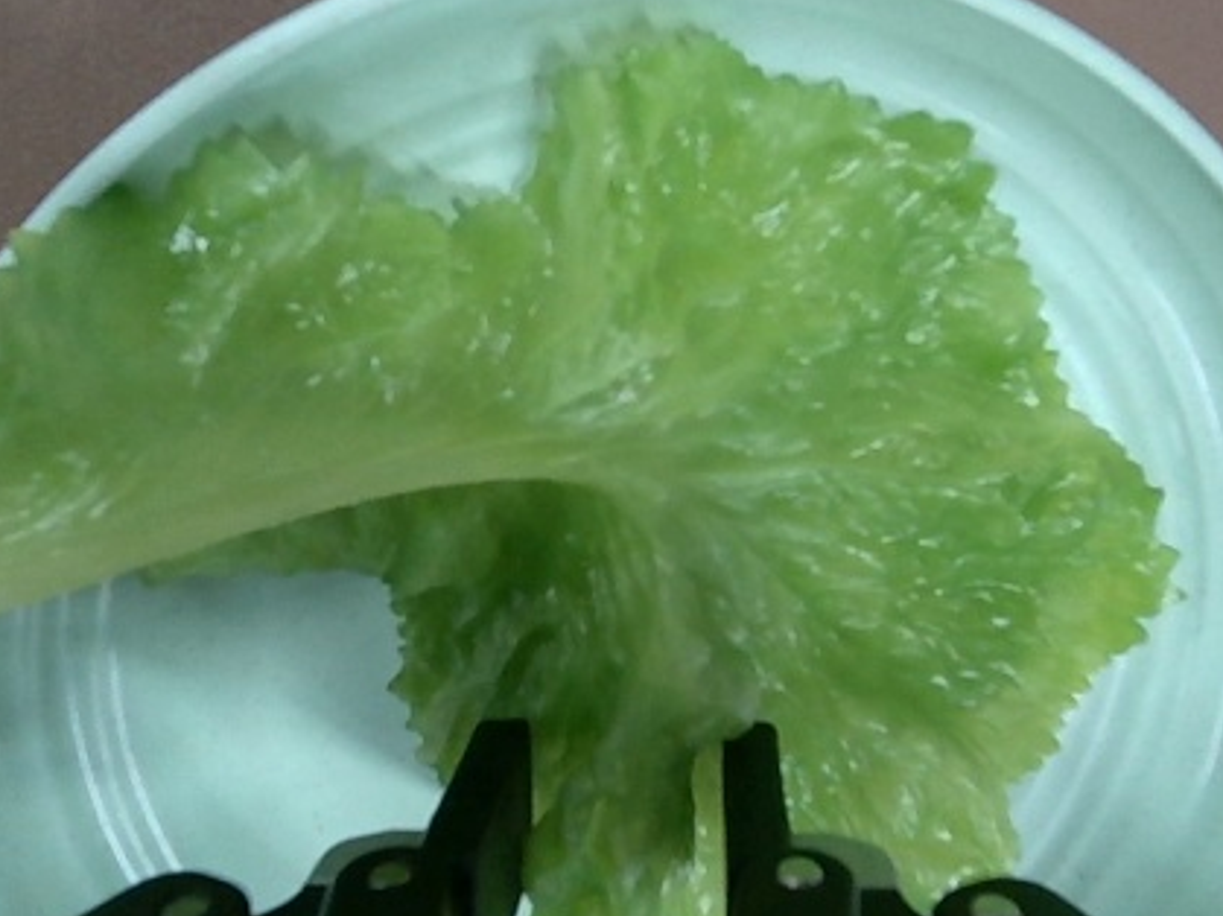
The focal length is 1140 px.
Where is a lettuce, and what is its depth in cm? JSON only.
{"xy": [696, 436], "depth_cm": 13.4}
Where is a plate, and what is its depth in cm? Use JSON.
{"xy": [118, 733], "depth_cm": 14.7}
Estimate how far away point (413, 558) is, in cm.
13.7
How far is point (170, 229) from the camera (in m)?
0.12
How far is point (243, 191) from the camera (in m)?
0.12
